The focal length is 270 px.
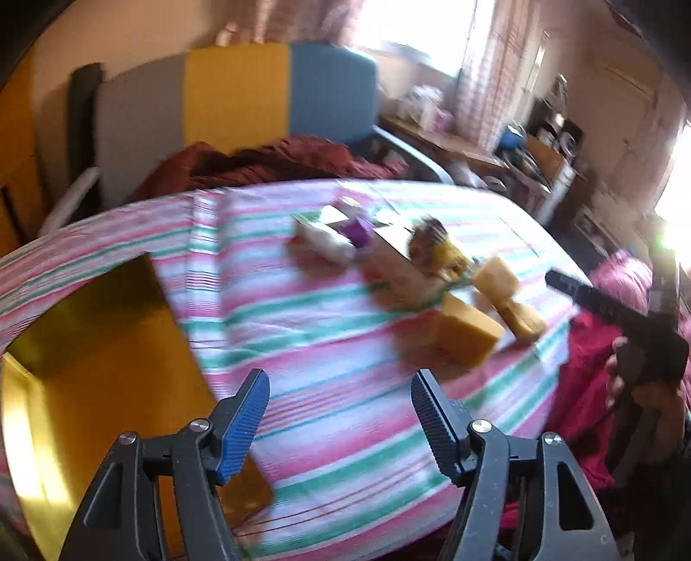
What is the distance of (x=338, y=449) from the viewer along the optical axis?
196 millimetres

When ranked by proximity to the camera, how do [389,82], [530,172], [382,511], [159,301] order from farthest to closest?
[530,172] > [389,82] > [159,301] > [382,511]

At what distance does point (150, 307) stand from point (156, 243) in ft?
0.41

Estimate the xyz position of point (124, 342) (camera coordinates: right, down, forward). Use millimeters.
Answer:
(-236, 45, 220)

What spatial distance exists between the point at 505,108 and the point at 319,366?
1863mm

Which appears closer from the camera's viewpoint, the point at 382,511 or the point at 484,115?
the point at 382,511

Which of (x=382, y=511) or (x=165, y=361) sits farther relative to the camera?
(x=165, y=361)

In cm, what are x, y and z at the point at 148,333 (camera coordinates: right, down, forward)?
(-20.7, 3.4, 23.5)

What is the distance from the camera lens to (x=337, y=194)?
1.423 feet

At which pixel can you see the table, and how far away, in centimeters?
[346, 410], 21.9 centimeters

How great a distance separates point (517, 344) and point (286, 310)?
305 millimetres

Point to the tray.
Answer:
[99, 367]

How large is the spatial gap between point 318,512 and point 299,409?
9.3cm

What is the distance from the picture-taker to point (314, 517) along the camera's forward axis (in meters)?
0.16

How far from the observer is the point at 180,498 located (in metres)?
0.04

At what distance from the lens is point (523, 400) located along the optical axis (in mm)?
249

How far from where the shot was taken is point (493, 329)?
9.48 inches

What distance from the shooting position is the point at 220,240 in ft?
1.15

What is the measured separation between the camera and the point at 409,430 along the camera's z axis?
214mm
